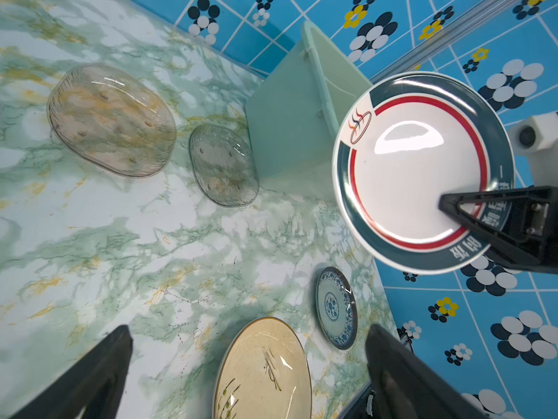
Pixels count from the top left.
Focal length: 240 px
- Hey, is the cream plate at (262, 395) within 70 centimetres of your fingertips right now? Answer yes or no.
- yes
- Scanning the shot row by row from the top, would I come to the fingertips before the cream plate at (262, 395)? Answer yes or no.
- yes
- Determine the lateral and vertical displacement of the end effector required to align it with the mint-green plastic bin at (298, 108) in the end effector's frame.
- right 9.3 centimetres; up 3.6 centimetres
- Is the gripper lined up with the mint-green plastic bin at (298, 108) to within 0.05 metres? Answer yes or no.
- no
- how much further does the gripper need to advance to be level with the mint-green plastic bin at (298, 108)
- 37.2 centimetres
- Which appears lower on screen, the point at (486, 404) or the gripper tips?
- the point at (486, 404)
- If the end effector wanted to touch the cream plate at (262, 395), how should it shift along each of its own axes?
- right 2.7 centimetres; down 30.1 centimetres; forward 12.8 centimetres
